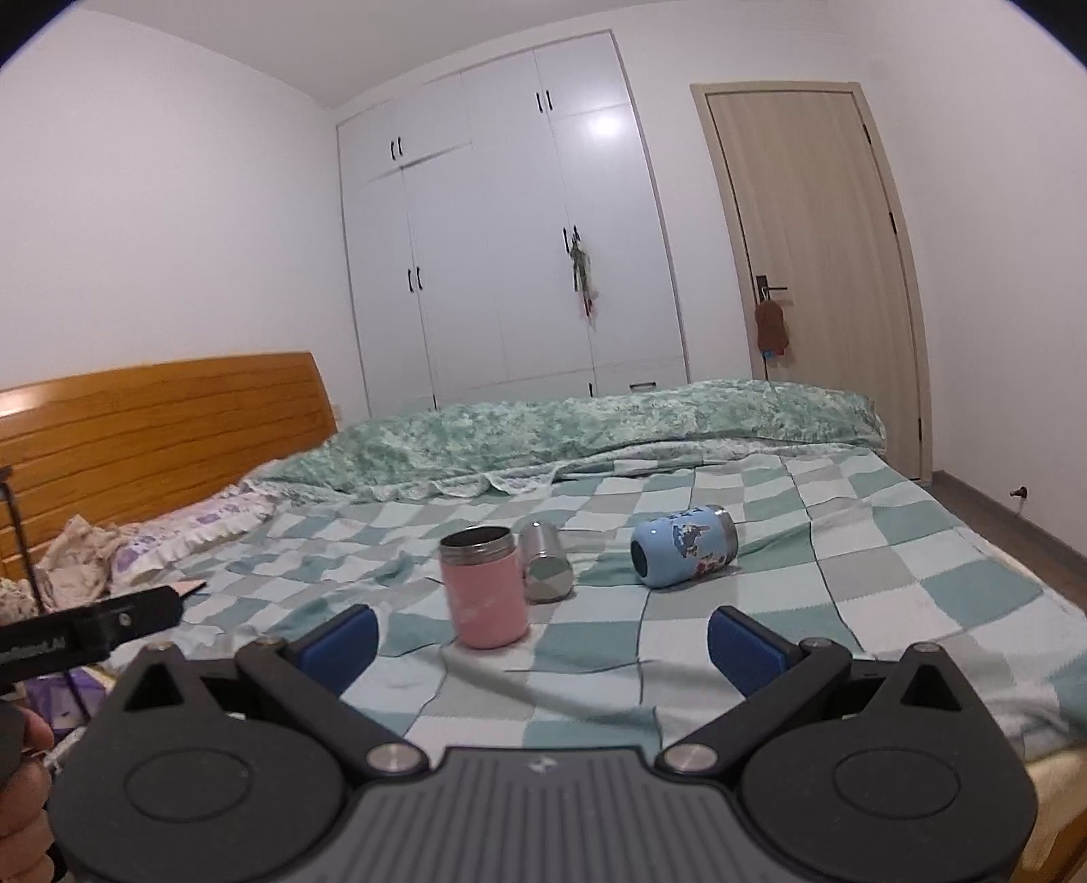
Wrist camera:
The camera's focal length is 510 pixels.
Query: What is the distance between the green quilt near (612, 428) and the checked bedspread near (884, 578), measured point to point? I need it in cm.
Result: 81.1
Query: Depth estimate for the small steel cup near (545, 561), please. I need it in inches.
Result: 23.2
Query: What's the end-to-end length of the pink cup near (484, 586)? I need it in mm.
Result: 128
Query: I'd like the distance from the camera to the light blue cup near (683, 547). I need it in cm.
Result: 55.1
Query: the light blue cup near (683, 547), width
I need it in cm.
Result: 7.9
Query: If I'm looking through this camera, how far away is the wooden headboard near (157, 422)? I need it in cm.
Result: 132.6
